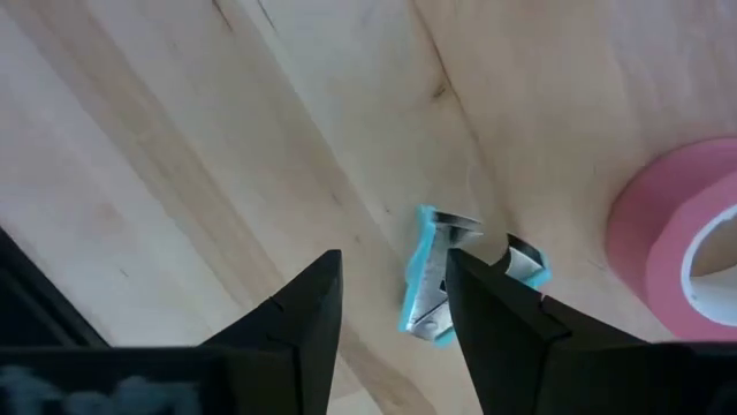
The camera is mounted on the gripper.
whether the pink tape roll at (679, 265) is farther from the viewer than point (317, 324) yes
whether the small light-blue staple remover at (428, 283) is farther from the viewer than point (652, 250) yes
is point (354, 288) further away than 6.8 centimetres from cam yes
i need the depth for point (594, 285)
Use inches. I'd say 5.3 inches.
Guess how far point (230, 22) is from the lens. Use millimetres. Maybe 117 millimetres.
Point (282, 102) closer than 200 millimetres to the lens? yes
